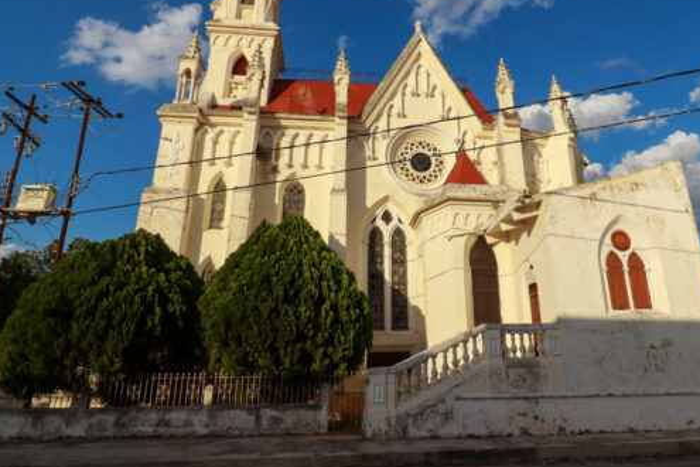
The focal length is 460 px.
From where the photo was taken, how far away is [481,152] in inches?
802

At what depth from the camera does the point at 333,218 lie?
60.7 ft

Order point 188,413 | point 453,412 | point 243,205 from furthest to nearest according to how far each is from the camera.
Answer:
point 243,205, point 188,413, point 453,412

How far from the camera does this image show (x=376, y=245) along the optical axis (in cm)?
1976

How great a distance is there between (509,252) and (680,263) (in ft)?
13.9

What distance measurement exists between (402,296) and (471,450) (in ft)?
36.9

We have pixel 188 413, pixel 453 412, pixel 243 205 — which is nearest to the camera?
pixel 453 412

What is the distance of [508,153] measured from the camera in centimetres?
1919

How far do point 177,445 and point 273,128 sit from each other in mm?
13792

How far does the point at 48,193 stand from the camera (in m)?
15.2

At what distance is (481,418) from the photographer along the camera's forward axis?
9.25 m

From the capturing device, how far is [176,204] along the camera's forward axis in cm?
1864

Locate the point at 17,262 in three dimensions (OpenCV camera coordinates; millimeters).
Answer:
(-22962, 1822, 34567)

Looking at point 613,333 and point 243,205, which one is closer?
point 613,333

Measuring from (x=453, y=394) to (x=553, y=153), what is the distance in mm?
15263

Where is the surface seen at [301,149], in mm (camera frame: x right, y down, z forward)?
(-2067, -3780, 20283)

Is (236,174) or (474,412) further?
(236,174)

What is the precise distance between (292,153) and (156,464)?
1443cm

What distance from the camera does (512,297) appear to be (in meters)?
13.0

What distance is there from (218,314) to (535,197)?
828 cm

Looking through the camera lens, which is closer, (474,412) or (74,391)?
(474,412)

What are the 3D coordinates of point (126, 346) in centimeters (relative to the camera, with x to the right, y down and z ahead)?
(-515, 257, 1151)

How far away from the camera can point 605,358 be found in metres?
9.62
